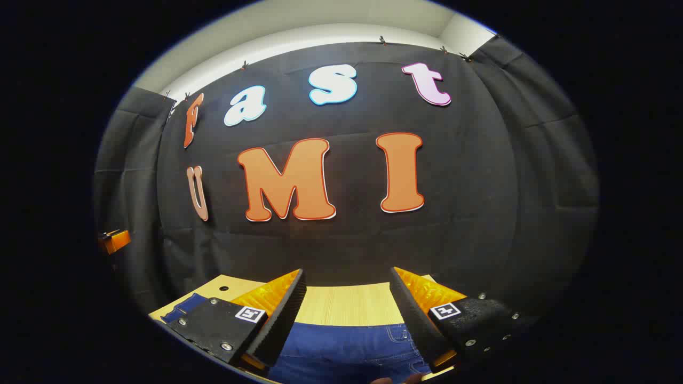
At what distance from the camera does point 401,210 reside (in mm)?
546

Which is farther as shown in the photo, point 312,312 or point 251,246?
point 251,246

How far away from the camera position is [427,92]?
51.6 cm

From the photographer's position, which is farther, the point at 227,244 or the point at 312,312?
the point at 227,244

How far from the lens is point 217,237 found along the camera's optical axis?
0.62 meters

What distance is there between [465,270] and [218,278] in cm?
125.0

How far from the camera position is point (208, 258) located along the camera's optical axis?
0.63m

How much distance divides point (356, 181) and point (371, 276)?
42.7 centimetres

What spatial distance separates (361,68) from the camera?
54.5cm

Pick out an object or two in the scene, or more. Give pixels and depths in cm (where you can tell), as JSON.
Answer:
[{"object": "black cloth wall", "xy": [341, 245], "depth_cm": 58.3}, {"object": "jeans", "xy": [347, 346]}]

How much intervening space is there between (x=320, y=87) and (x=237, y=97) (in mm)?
462

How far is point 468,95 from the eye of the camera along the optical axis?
48.4cm

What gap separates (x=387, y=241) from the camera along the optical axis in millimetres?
575

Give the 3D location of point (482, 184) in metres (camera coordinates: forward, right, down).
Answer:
(0.511, 0.552, -0.051)

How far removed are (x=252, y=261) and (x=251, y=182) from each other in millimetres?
396

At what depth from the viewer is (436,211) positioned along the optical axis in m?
0.55

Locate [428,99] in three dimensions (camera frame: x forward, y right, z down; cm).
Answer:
(51.8, 34.2, -43.9)
